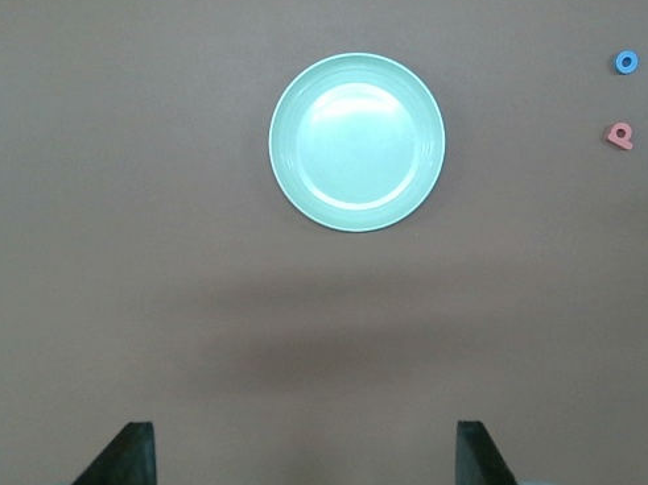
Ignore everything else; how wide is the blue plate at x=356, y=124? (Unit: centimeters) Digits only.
19.6
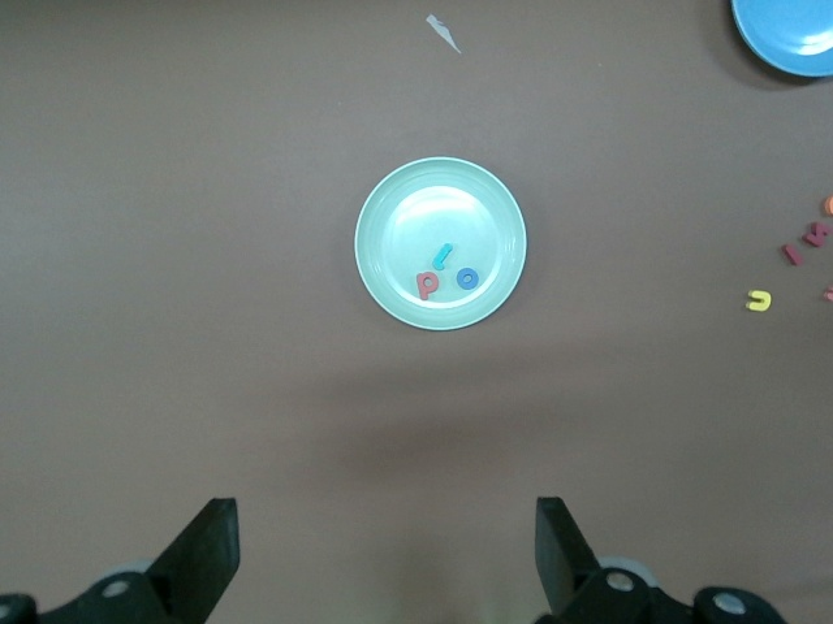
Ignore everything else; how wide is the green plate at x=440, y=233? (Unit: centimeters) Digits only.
19.5
